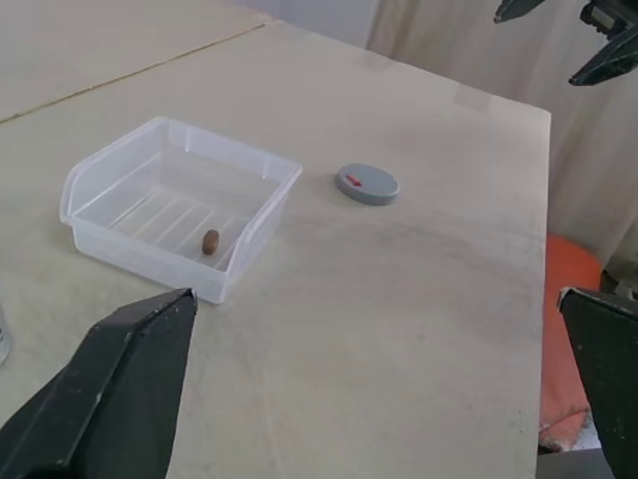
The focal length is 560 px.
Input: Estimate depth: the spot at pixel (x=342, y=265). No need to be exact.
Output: Maybe 34 cm.
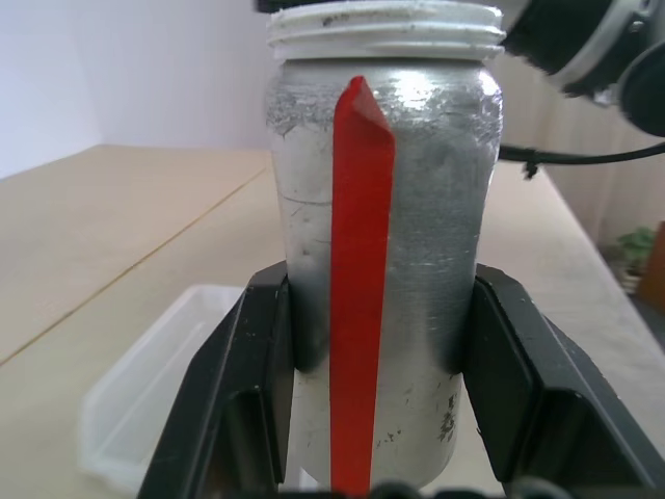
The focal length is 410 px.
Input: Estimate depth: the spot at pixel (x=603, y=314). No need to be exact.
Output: Maybe 26 cm.
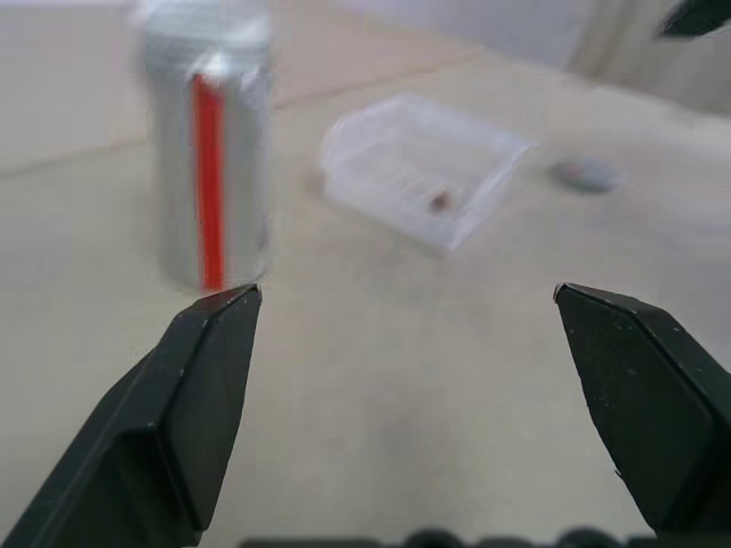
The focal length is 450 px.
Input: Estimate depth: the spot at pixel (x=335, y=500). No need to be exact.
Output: Maybe 13 cm.
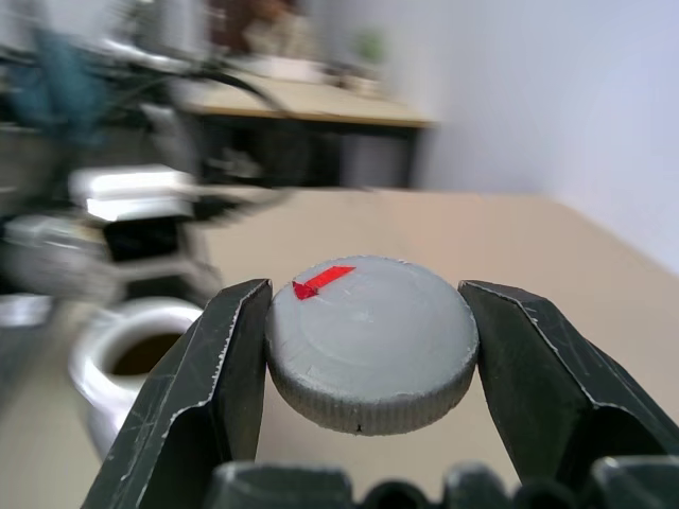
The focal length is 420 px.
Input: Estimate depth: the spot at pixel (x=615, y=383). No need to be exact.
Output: Maybe 6 cm.
